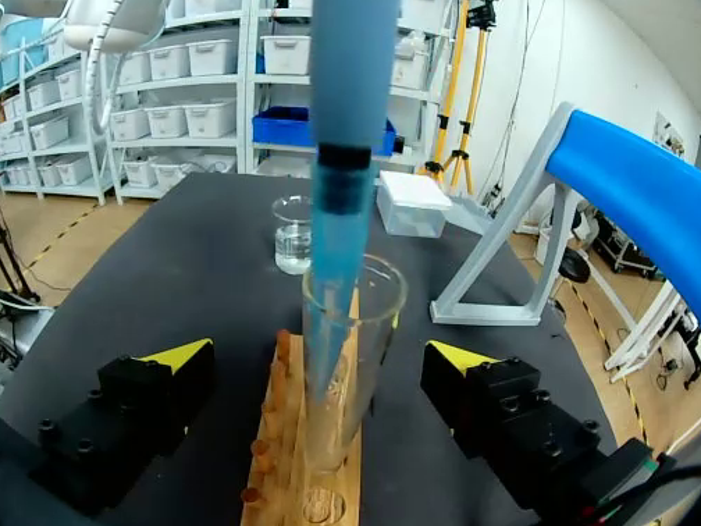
* **the point at column 532, row 299 depth value (metres):** 0.339
* **nearer of the point at column 124, row 98 and the point at column 78, row 241:** point at column 78, row 241
* **measured depth of the point at column 162, row 244 (metres):** 0.376
* **the point at column 276, row 88 depth value (metres):** 1.867
* **lens-to-point at column 246, row 272 distance (metres):** 0.361
* **camera range to the point at column 212, row 479 (metres):** 0.161
